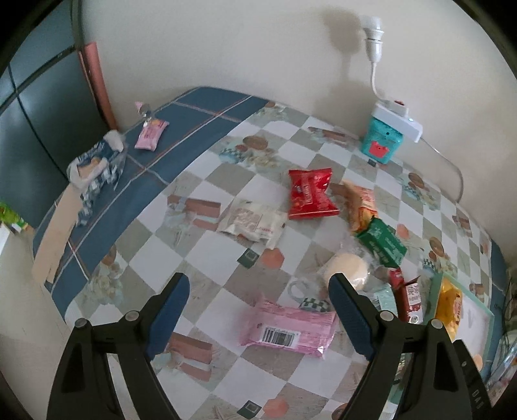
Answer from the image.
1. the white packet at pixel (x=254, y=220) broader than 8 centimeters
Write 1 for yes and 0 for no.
0
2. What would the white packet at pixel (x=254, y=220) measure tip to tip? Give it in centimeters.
roughly 8.4 centimeters
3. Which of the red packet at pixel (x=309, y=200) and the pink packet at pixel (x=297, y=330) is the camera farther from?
the red packet
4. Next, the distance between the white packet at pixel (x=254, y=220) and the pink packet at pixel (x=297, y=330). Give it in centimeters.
roughly 15.1 centimeters
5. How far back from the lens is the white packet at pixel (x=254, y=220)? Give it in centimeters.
roughly 26.9 centimeters
